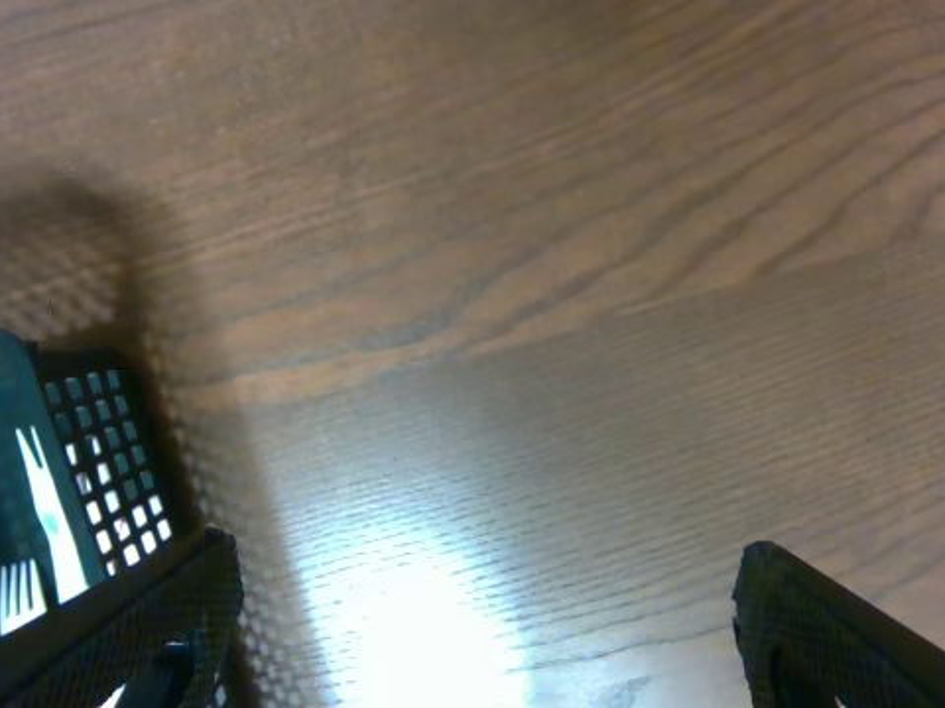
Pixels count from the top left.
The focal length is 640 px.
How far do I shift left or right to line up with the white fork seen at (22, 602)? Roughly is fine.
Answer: 229 mm to the left
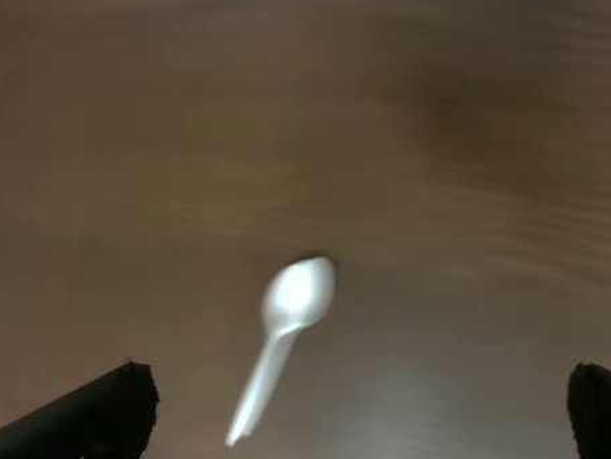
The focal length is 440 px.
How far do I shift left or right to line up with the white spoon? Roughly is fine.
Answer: 50 mm to the left
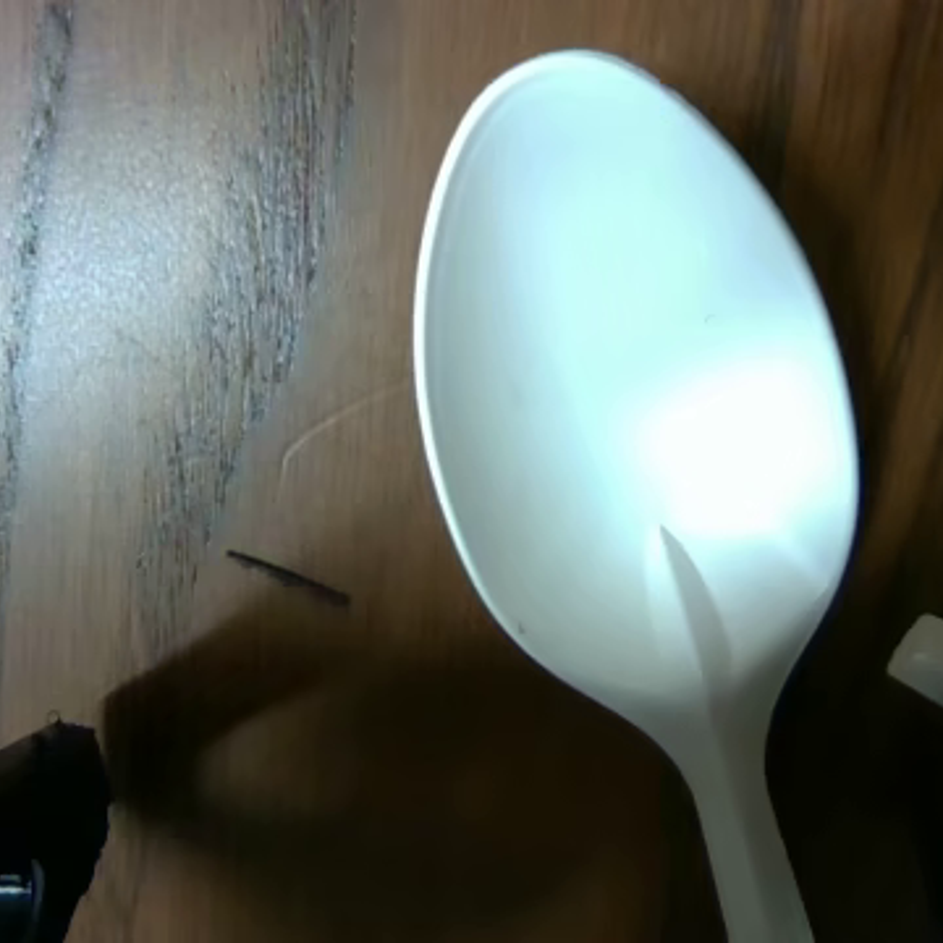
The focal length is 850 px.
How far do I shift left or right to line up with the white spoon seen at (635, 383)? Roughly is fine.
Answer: 14 mm to the right
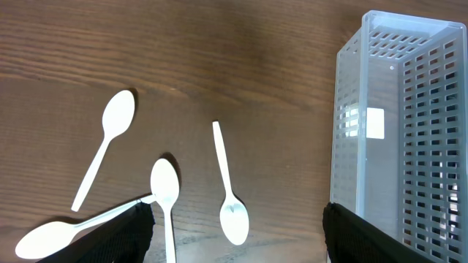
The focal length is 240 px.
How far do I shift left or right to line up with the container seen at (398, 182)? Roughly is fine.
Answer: 239 mm to the right
